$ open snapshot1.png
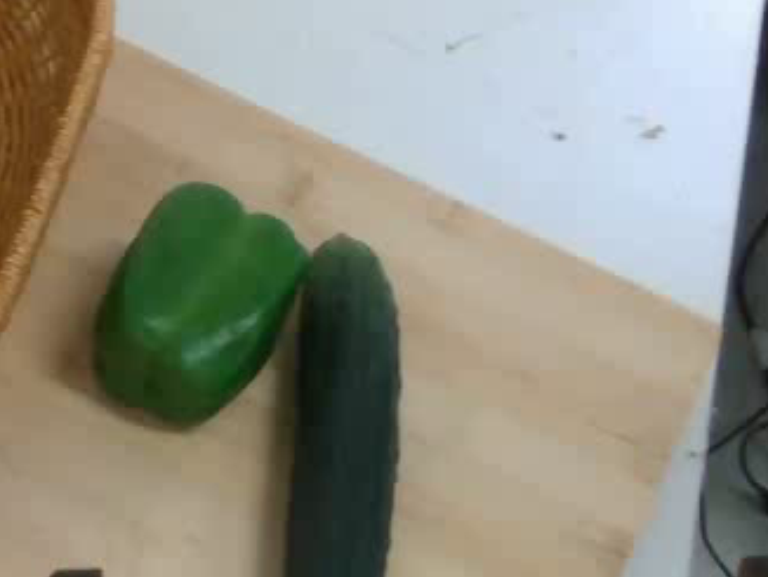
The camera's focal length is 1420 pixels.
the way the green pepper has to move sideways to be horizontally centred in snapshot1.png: right.
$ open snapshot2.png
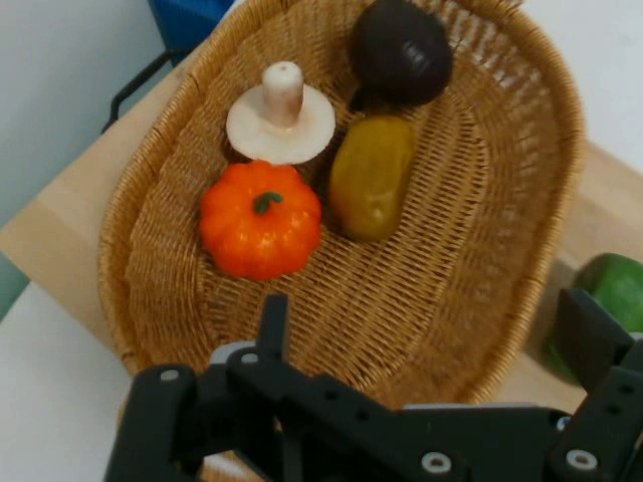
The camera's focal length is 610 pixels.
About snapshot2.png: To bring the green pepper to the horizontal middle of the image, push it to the left.
